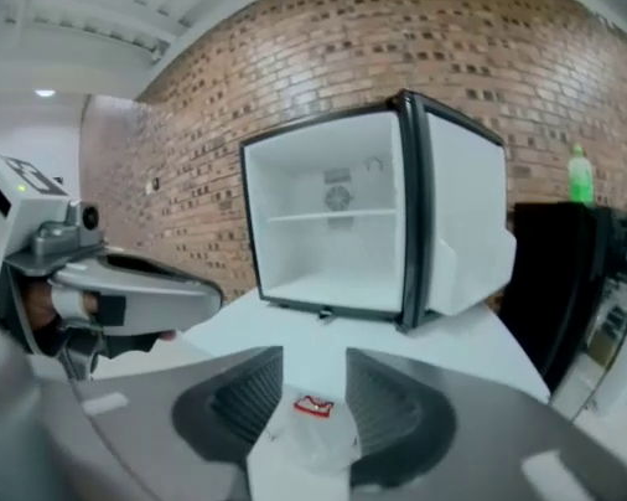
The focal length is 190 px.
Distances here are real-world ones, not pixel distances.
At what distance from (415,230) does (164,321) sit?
0.361m

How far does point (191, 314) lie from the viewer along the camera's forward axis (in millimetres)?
99

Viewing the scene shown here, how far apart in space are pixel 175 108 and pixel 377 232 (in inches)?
65.66

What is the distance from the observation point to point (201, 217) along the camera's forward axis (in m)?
1.132

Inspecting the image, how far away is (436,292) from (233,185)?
1.043 meters

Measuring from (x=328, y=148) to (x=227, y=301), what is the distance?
1.180 m

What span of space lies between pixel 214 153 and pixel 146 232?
128.8 cm

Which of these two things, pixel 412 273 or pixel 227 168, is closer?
pixel 412 273

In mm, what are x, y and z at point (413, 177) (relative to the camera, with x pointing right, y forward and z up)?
(175, 297, 129)

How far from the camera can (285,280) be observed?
60.6 cm

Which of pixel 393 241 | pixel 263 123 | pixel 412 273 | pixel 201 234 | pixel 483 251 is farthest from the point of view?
pixel 201 234

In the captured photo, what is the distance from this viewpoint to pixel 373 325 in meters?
0.424

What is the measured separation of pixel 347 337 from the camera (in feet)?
1.296

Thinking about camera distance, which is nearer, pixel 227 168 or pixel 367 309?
pixel 367 309

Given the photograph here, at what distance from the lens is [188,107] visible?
977 mm

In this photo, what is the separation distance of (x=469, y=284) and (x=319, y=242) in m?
0.469

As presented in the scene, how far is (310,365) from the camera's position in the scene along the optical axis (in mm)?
328

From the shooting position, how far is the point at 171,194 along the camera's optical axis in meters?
1.217

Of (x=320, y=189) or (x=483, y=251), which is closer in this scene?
(x=483, y=251)

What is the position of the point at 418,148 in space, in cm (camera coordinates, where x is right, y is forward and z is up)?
(18.0, 27.8, 17.8)

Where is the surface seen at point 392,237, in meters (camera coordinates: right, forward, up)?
(0.244, 0.555, 0.042)

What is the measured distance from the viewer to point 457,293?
0.317m

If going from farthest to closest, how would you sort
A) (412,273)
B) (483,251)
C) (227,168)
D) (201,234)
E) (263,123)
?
(201,234)
(227,168)
(263,123)
(483,251)
(412,273)
